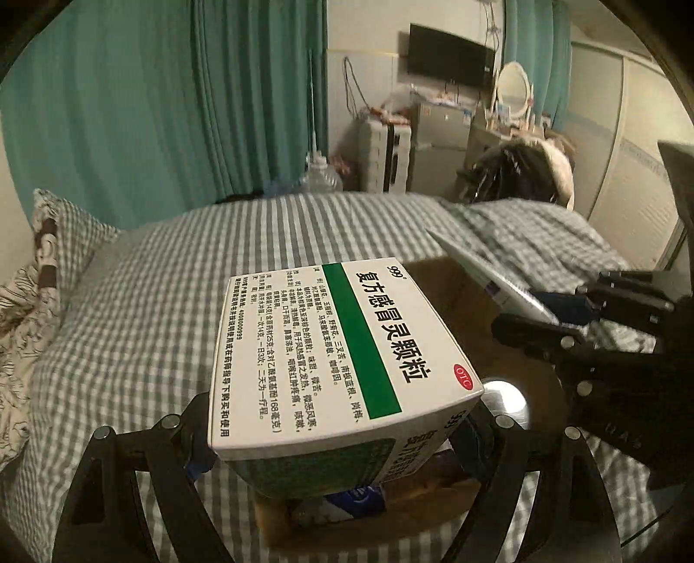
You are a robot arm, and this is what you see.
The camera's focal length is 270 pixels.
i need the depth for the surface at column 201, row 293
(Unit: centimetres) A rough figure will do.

34 centimetres.

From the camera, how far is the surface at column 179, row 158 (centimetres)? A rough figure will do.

122 centimetres.

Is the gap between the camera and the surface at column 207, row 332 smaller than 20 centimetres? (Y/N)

N.

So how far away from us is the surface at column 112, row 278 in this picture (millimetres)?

360 millimetres.

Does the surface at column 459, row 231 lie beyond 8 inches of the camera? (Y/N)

Y.

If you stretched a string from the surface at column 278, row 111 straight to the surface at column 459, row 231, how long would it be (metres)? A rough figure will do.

1.80 metres.

